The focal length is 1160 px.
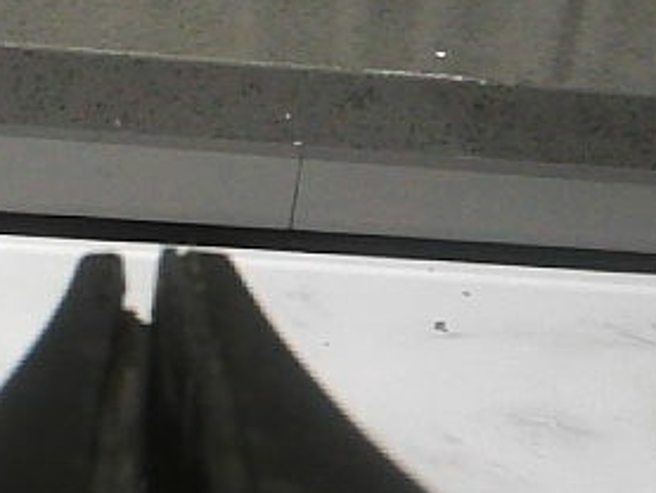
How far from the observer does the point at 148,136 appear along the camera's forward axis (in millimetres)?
535

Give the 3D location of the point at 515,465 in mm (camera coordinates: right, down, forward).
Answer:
(66, 78, 455)

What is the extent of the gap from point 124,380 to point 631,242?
544 mm

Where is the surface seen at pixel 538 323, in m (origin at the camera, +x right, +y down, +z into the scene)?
(0.093, 0.033, 0.552)

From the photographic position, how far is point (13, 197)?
21.41 inches

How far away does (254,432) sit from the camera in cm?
8.3

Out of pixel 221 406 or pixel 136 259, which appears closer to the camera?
pixel 221 406

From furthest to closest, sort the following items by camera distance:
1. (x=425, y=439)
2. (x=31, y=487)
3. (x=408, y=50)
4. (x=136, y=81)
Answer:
1. (x=408, y=50)
2. (x=136, y=81)
3. (x=425, y=439)
4. (x=31, y=487)

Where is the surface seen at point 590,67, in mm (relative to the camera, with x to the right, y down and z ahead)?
(127, -88, 584)

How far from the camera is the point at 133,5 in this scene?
574 mm

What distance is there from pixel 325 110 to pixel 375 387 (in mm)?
130

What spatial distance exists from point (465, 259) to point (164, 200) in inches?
6.13

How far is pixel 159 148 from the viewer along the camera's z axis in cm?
54.1

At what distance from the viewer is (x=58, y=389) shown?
89 millimetres

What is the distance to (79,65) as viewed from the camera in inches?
19.99

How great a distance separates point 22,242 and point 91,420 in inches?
18.53

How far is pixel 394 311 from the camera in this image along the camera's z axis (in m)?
0.54

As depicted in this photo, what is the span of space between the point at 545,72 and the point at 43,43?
9.35 inches

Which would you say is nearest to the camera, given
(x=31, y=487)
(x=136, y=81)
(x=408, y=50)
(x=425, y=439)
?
(x=31, y=487)

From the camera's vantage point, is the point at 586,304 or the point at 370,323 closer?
the point at 370,323

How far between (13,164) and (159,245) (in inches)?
3.14

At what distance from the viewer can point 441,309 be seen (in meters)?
0.55
